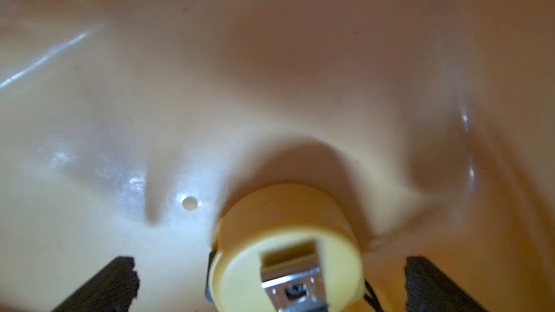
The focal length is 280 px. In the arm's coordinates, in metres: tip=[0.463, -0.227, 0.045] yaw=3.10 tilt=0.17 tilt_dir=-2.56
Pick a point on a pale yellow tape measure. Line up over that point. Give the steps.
Pale yellow tape measure: at (288, 267)
Spot straight below the gripper: (261, 253)
Offset right in the picture ≈ 0.009 m
Offset up in the picture ≈ -0.005 m
Picture right, in the arm's axes = (cos(yaw), sin(yaw)) = (cos(3.10), sin(3.10)) = (-0.999, 0.042)
Picture up, in the arm's axes = (-sin(yaw), cos(yaw)) = (-0.042, -0.999)
Move = offset right * picture right + offset up * picture up = 0.009 * (-0.999, 0.042) + (-0.005) * (-0.042, -0.999) = (-0.009, 0.005) m
New position = tip + move = (0.463, -0.227) + (-0.009, 0.005) = (0.454, -0.222) m
Distance to move = sqrt((-0.009)^2 + 0.005^2) = 0.010 m
Lined up to begin with (within 0.02 m)? 0.010 < 0.02, so yes
